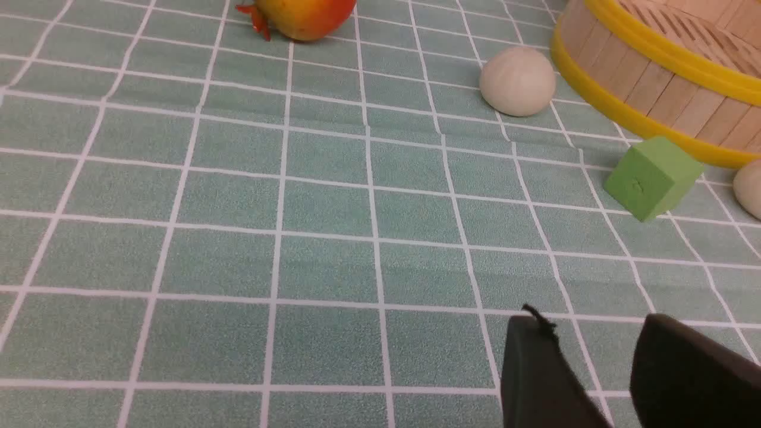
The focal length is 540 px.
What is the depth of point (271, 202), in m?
0.269
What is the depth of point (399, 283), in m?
0.252
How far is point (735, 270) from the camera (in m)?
0.315
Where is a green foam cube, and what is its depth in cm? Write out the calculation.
Position in the image: (651, 176)
Endpoints: (627, 209), (678, 146)
Span in the image = √((678 − 627)² + (209 − 146)²) = 81 px
Actual span ≈ 4.8 cm
Depth = focal length × actual span ÷ span in the image = 540 × 4.8 ÷ 81 = 32.0 cm
